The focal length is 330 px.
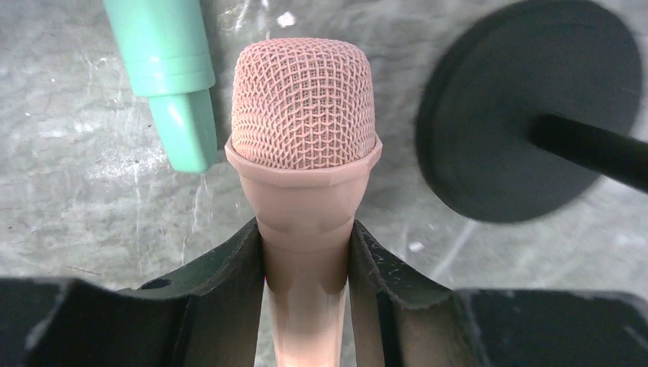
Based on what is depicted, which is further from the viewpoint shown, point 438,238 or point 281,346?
point 438,238

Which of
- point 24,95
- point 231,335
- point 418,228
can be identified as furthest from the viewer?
point 418,228

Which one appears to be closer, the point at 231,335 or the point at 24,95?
the point at 231,335

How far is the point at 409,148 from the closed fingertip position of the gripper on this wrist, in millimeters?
69

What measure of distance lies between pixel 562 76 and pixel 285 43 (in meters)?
0.137

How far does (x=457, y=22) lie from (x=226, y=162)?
0.424 ft

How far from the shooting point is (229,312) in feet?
0.267

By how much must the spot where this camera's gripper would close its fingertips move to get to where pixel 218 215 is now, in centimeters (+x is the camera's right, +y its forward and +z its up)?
(-5.0, 2.7, 0.2)

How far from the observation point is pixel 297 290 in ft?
0.406

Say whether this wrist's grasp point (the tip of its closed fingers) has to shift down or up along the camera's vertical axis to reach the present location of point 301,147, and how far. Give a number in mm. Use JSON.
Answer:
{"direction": "up", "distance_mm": 28}

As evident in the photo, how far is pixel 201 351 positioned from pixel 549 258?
233mm

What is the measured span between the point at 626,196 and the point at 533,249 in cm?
6.4

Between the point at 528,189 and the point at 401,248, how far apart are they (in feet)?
0.250

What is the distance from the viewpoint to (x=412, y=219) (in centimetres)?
19.2

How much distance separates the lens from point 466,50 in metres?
0.148

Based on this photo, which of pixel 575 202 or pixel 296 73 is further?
pixel 575 202

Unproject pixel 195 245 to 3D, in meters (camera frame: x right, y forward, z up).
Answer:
(-0.071, 0.182, -0.033)

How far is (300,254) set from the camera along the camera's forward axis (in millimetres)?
114

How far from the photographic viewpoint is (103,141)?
15.4 centimetres

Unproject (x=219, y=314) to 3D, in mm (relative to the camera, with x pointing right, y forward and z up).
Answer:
(-23, 74, -29)

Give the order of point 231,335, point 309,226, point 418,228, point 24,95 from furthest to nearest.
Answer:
point 418,228, point 24,95, point 309,226, point 231,335

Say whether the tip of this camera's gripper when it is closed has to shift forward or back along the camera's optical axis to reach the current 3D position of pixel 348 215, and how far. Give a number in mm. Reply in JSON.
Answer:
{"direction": "back", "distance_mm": 40}

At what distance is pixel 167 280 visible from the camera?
0.078 m

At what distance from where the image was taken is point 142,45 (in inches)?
4.55

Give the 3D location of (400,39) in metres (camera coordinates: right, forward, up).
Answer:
(0.036, 0.153, 0.068)

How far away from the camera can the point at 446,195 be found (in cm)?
17.6

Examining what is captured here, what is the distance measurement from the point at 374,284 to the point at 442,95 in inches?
4.29
